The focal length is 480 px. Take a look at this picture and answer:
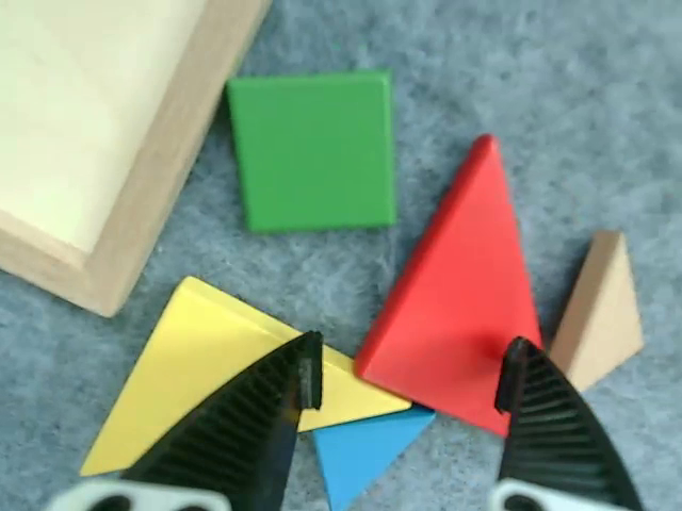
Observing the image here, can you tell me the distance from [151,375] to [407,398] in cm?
6.6

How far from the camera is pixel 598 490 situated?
0.247ft

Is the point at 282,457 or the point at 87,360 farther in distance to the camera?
the point at 87,360

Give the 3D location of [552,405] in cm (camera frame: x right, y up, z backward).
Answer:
(3.8, -2.8, -9.1)

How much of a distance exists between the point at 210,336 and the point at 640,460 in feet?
0.437

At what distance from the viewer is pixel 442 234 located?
0.113m

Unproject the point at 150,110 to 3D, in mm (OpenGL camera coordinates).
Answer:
(-46, 33, -109)

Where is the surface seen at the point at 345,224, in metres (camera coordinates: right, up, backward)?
(-0.002, 0.007, -0.111)

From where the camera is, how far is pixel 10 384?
0.434 feet

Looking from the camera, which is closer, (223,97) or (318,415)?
(223,97)

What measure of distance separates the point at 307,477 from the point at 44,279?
91mm

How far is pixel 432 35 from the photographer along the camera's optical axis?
10.9 centimetres

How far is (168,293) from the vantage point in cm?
12.5

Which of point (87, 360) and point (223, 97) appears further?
point (87, 360)

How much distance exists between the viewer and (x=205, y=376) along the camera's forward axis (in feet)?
0.403

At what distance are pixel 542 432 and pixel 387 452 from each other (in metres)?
0.057

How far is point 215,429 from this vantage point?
0.088 m

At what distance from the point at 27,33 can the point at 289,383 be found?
95 mm

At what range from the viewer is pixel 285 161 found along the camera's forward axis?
10.7cm

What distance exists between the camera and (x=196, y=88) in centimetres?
10.3

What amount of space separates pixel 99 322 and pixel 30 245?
0.027 meters
